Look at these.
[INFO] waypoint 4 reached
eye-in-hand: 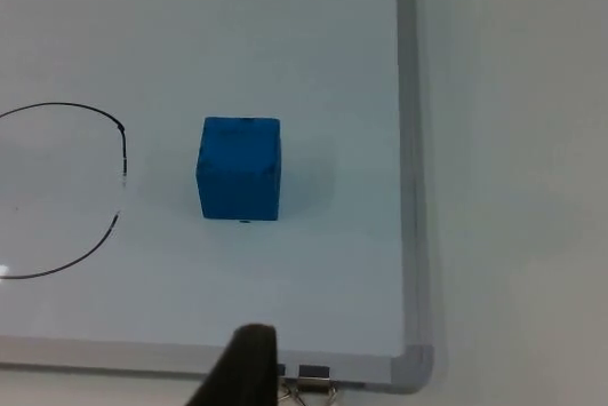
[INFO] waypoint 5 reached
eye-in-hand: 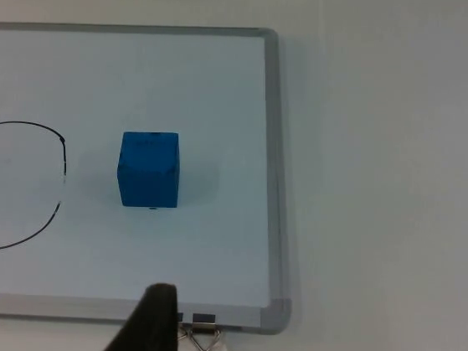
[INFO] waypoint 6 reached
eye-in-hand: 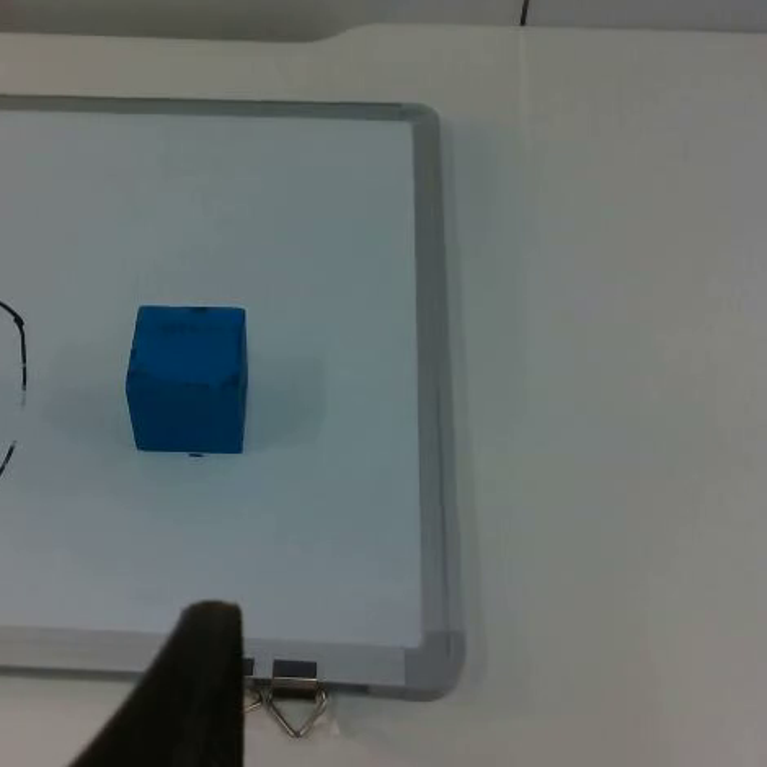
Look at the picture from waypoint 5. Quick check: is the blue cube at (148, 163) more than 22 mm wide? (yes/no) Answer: Yes.
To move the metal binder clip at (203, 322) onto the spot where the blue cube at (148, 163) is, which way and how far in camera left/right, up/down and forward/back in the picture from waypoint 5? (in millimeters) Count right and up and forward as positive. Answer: [-46, 124, 34]
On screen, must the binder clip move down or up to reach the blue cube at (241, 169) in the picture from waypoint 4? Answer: up
